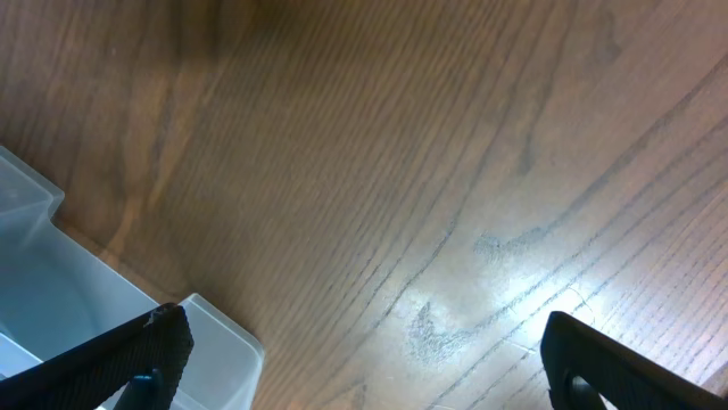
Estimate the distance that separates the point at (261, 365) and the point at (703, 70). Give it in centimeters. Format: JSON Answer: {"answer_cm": 31.6}
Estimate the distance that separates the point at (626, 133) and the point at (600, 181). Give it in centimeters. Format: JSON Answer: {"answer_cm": 2.9}
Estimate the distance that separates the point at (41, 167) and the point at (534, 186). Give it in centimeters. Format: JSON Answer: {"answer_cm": 30.4}
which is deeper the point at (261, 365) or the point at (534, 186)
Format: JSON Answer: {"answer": "point at (261, 365)"}
